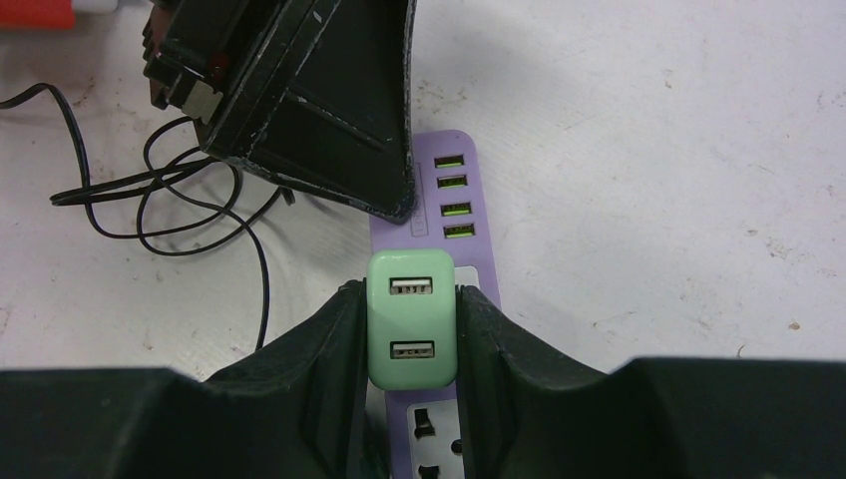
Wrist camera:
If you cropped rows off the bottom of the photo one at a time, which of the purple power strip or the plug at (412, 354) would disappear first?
the plug
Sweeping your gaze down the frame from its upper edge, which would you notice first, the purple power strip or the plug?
the purple power strip
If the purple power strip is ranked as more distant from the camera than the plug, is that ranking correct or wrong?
correct
